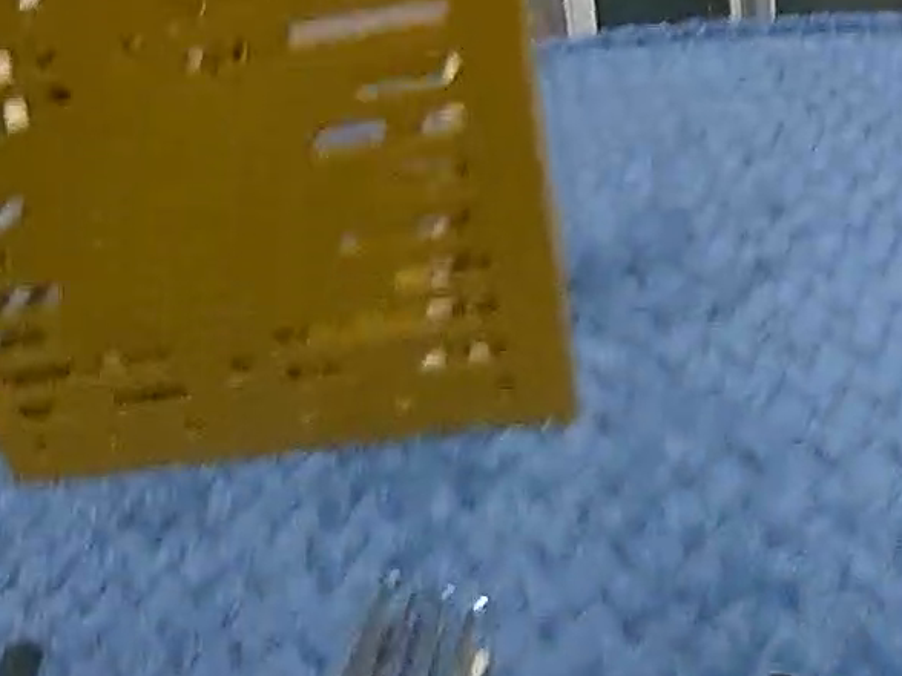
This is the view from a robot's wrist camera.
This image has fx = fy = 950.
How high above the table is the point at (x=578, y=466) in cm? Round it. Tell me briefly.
It's 0cm up.

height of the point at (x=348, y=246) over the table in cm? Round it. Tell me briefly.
It's 5cm up.

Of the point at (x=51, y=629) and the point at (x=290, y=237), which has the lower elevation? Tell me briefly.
It's the point at (x=51, y=629).

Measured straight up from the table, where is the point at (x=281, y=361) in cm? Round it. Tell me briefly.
Its height is 3cm.

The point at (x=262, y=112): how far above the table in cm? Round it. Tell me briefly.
Its height is 8cm.

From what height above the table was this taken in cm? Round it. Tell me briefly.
It's 14cm up.

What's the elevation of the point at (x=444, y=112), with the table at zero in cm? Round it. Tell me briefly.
Its height is 8cm.

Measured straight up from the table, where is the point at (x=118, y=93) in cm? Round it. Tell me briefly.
It's 9cm up.

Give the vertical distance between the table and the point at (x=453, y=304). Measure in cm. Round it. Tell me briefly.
It's 3cm up.

